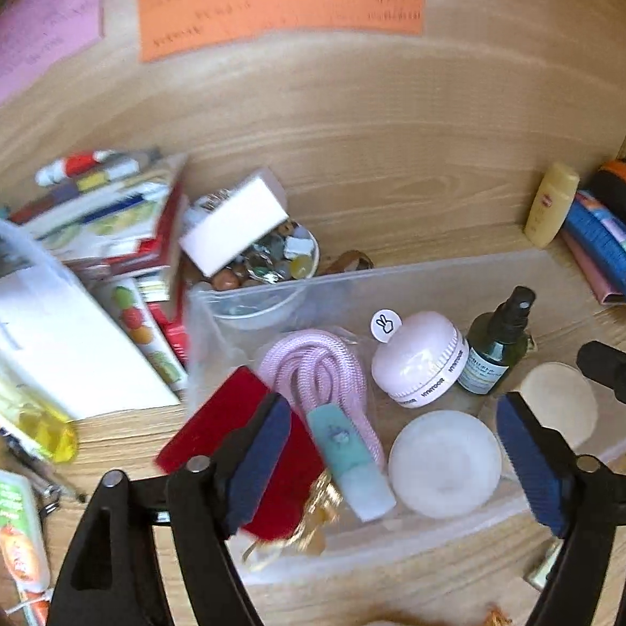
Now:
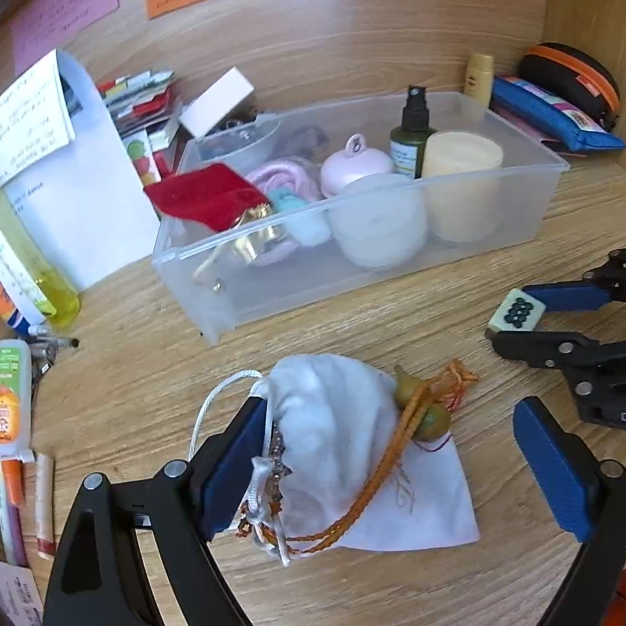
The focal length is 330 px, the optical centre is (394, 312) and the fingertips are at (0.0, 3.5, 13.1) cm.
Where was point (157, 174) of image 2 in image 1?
[156, 328]
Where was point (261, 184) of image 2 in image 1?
[296, 367]
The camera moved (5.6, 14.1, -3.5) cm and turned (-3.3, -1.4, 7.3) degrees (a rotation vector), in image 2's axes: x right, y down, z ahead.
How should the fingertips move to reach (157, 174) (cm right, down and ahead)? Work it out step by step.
Same point in image 1: (156, 328)
Lens distortion: too large to triangulate
Estimated depth ~ 21.2 cm
Right of the camera ~ -20.4 cm
Down from the camera ~ -11.9 cm
From the fingertips = (right, down, depth) - fingertips = (-20.4, -11.9, 21.2) - (0.0, 3.5, 13.1) = (-20.4, -15.4, 8.1) cm
Between the fingers? no
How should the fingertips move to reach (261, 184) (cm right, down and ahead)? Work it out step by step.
Same point in image 1: (296, 367)
Lens distortion: too large to triangulate
Estimated depth ~ 25.6 cm
Right of the camera ~ -11.5 cm
Down from the camera ~ -11.1 cm
From the fingertips = (right, down, depth) - fingertips = (-11.5, -11.1, 25.6) - (0.0, 3.5, 13.1) = (-11.5, -14.6, 12.5) cm
Between the fingers? no
